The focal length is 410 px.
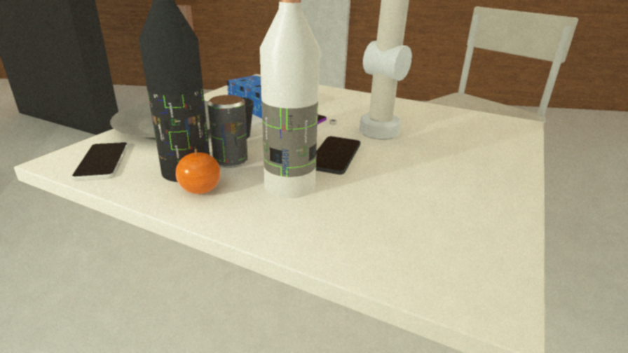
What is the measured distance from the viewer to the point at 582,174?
2.26m

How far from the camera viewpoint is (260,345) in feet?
3.96

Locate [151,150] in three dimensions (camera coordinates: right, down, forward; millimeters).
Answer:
(-325, -51, 813)

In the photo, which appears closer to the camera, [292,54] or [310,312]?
[292,54]

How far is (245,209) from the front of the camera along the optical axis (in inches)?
25.01

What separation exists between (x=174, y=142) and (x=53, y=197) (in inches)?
62.21

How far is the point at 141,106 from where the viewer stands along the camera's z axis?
3.239 feet

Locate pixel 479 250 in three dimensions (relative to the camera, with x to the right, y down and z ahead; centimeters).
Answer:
(23.0, 10.3, 56.3)

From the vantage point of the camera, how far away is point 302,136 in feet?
2.04

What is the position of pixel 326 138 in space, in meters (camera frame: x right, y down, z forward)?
(0.026, -0.082, 0.875)

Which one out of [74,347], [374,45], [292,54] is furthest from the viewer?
[74,347]

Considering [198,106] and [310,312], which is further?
[310,312]

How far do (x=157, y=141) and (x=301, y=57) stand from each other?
29.5cm

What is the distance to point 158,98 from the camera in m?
0.64

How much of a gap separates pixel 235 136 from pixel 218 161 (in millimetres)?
61

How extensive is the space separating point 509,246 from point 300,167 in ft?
1.07

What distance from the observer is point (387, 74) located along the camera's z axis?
83.8 centimetres

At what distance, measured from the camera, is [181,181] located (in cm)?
64.2

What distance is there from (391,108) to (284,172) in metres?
0.35

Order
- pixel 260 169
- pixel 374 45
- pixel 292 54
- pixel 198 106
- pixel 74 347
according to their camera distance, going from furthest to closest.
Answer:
pixel 74 347 > pixel 374 45 > pixel 260 169 > pixel 198 106 > pixel 292 54

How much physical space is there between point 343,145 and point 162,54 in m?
0.39

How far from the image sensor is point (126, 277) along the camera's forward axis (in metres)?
1.45

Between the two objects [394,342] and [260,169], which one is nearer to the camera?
[260,169]
